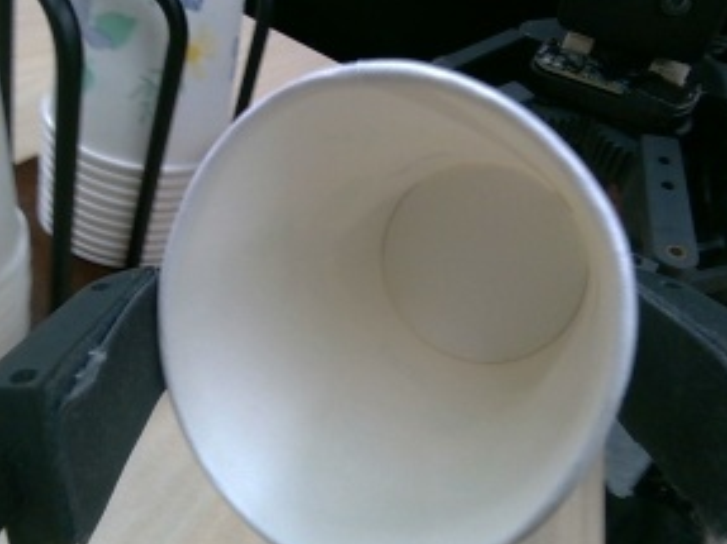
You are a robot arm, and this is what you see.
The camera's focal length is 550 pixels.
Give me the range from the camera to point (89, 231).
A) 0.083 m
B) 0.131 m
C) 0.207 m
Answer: C)
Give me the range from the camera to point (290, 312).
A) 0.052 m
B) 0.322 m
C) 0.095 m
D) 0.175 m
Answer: C)
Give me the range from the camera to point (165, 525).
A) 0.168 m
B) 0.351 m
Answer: A)
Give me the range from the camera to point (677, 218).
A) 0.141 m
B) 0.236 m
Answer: A)
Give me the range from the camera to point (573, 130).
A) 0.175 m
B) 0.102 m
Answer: A)
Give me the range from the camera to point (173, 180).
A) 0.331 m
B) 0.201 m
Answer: B)
